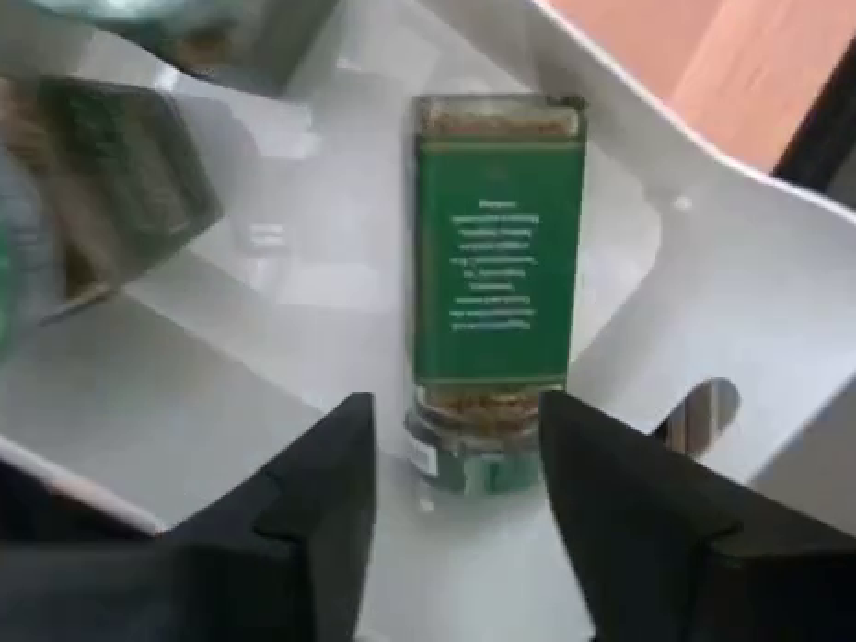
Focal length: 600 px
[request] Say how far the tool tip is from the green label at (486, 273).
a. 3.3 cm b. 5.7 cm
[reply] b
